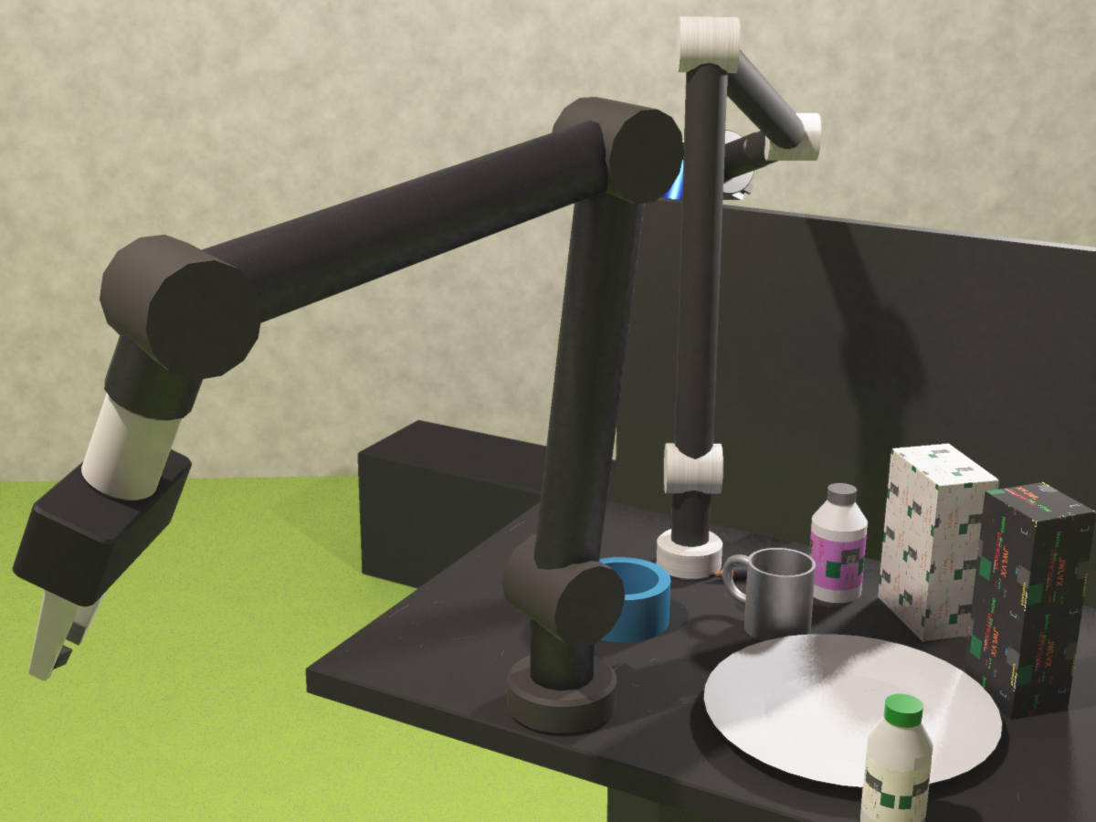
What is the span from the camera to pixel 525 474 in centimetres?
338.8

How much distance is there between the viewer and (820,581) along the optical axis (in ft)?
5.26

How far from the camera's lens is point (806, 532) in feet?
6.42

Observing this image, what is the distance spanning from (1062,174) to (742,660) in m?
3.00

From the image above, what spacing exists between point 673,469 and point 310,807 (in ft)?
4.61

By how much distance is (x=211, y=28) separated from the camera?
3.78m

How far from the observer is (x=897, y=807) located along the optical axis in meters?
1.20

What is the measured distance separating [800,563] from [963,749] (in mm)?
290

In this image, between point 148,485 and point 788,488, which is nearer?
point 148,485

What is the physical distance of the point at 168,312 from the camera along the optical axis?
927mm

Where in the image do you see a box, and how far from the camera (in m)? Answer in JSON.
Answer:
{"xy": [1028, 597], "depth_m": 1.343}

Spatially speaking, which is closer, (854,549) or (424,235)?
(424,235)

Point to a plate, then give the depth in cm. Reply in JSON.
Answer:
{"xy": [839, 700], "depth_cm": 140.8}

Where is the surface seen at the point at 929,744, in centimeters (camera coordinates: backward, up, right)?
(-119.3, -26.6, 30.4)

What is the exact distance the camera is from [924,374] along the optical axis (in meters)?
1.82

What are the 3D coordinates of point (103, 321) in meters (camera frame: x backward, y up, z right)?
(-4.013, 0.241, -1.191)

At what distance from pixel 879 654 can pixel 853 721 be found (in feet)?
0.40

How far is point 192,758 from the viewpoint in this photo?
2.87 metres
